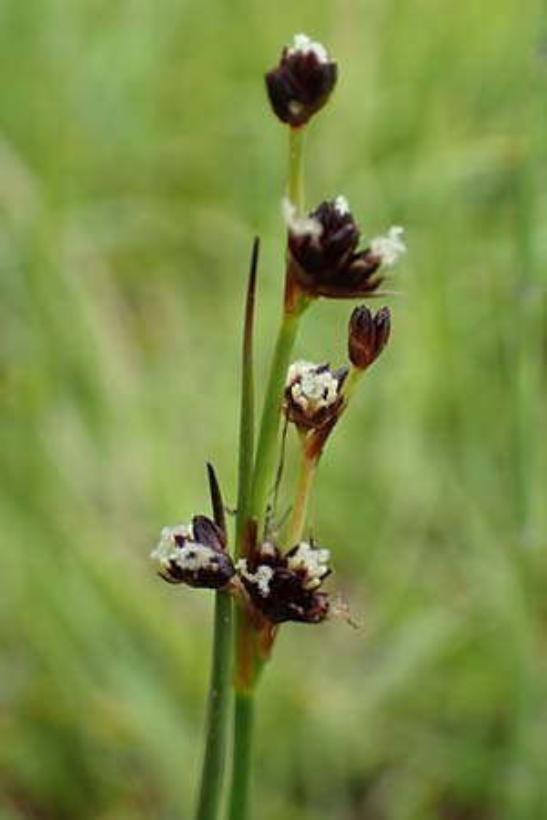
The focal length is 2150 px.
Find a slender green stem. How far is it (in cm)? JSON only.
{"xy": [247, 407], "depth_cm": 14.6}
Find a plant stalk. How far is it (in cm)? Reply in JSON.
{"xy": [272, 416], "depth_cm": 14.4}
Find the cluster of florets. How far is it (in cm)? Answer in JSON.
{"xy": [305, 385], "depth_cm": 14.7}
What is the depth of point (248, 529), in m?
0.146
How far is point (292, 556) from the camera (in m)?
0.146
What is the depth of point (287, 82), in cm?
14.4
